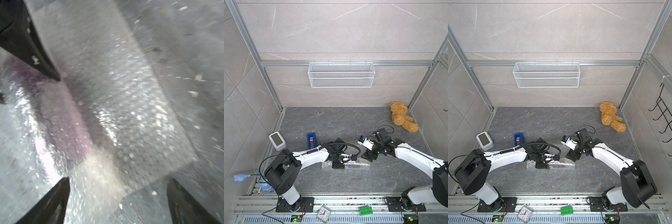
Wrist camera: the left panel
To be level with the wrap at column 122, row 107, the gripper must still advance 109 millimetres.
